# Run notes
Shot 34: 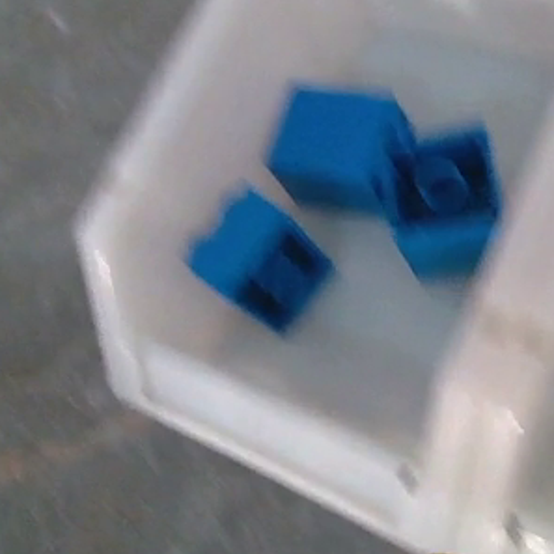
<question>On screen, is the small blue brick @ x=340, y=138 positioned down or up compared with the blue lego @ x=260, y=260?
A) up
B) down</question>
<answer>A)</answer>
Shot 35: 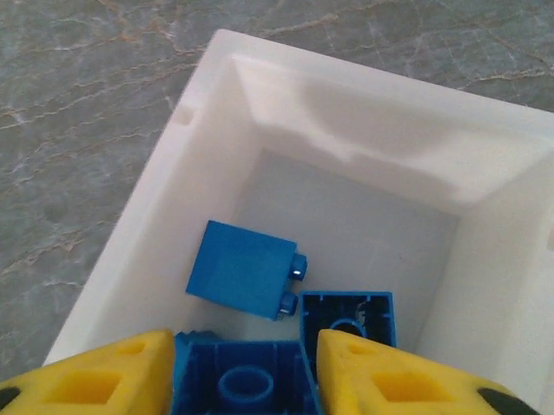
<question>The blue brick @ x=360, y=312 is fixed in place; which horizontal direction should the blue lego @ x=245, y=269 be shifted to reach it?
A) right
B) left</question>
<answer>A)</answer>
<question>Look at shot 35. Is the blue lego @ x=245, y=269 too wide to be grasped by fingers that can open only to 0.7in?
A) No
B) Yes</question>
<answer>B)</answer>
